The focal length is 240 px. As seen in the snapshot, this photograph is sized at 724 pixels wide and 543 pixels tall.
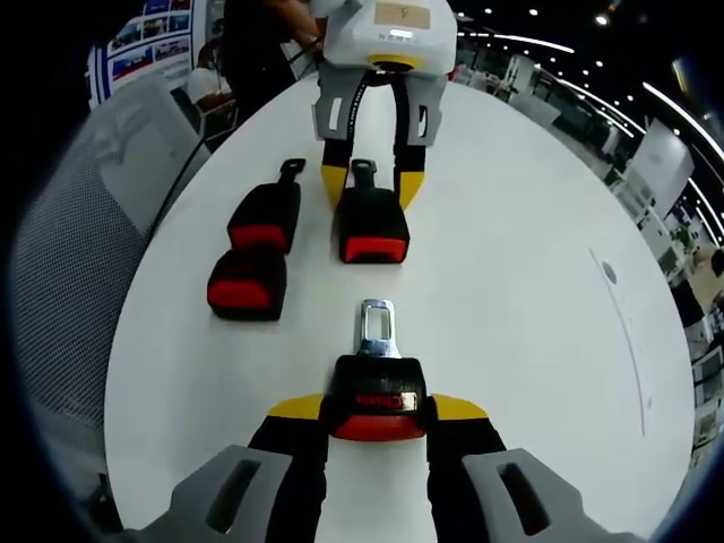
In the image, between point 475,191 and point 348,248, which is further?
point 475,191

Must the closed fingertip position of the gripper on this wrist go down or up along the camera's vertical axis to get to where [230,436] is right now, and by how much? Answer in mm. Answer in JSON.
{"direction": "down", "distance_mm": 37}

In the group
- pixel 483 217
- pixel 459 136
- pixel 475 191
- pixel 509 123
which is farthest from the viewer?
pixel 509 123

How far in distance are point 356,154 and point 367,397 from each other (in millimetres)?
291

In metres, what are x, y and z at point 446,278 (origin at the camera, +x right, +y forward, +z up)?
(0.064, 0.192, 0.001)

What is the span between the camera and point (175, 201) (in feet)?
0.707

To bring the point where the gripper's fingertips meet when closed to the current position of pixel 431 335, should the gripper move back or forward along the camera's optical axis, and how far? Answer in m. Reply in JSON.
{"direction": "forward", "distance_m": 0.038}

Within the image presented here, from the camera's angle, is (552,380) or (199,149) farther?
(199,149)

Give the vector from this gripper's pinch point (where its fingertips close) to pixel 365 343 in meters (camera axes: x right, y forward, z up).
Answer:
(-0.006, 0.024, 0.022)

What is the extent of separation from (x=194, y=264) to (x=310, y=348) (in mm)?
134

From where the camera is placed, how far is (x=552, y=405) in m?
0.135

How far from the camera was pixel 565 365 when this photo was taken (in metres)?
0.155

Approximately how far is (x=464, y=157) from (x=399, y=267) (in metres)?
0.267

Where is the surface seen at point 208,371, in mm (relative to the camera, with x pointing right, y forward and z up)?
(-110, 129, -63)

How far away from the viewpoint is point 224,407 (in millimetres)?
118

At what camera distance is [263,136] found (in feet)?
1.031

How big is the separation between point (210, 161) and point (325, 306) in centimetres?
30.1

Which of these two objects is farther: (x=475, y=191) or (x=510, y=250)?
(x=475, y=191)

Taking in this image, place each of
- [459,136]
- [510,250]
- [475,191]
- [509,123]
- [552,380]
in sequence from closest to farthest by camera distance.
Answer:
[552,380] < [510,250] < [475,191] < [459,136] < [509,123]

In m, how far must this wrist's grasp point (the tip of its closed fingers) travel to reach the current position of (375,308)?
0.060

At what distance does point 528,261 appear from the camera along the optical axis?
0.218 metres

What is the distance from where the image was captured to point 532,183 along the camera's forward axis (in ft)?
1.091

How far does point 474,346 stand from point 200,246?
25.1 cm

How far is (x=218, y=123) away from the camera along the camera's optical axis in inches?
46.41

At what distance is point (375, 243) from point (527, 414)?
0.179 m

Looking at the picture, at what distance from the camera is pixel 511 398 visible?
13.9cm

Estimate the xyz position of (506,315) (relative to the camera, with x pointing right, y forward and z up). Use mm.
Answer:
(116, 179, -29)
